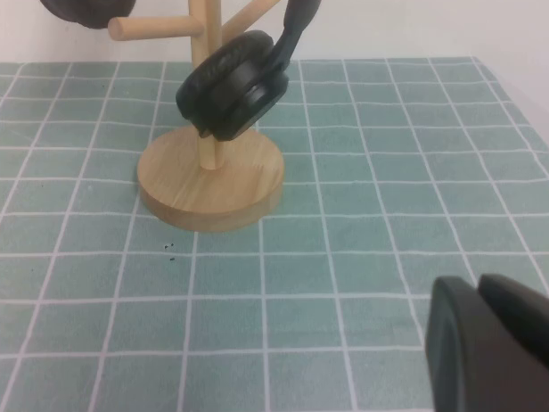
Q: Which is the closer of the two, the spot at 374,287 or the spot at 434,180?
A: The spot at 374,287.
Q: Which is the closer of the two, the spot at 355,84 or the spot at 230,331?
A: The spot at 230,331.
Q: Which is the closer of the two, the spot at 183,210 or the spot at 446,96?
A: The spot at 183,210.
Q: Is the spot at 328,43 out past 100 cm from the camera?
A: Nope
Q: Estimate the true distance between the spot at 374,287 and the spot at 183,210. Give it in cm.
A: Somewhere around 14.9 cm.
